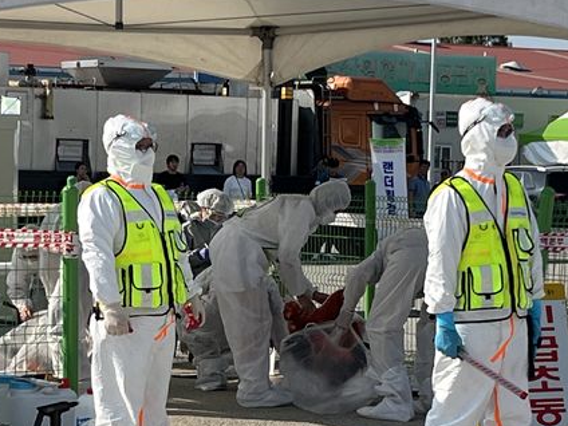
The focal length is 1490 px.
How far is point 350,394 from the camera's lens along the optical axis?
10.7 m

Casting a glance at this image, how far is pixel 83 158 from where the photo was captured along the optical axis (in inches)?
874

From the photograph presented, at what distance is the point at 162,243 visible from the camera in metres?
7.62

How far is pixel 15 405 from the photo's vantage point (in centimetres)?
841

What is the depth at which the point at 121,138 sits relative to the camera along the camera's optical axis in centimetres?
762

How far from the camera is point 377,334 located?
10.6m

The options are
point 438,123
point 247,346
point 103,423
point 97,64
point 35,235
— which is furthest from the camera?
point 438,123

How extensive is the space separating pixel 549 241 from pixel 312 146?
47.7 feet

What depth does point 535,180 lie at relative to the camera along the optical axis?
103 ft

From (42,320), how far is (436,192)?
3392 millimetres

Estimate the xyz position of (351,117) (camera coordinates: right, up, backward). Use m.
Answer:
(1.24, 1.75, -27.33)

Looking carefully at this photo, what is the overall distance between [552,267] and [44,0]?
5040 mm

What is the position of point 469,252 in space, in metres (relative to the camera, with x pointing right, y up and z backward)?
(0.90, -0.19, -7.24)

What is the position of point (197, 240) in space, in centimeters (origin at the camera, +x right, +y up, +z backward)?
(-78, -25, -1341)

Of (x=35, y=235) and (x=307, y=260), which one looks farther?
(x=307, y=260)

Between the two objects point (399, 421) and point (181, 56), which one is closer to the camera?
point (399, 421)

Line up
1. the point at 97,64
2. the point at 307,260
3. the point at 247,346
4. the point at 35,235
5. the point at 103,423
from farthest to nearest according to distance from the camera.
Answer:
the point at 97,64, the point at 307,260, the point at 247,346, the point at 35,235, the point at 103,423

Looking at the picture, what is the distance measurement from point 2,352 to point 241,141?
14.3 m

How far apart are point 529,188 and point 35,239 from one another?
22422mm

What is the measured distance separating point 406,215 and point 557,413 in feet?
14.4

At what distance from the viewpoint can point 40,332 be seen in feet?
31.3

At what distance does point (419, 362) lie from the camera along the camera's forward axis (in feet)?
36.0
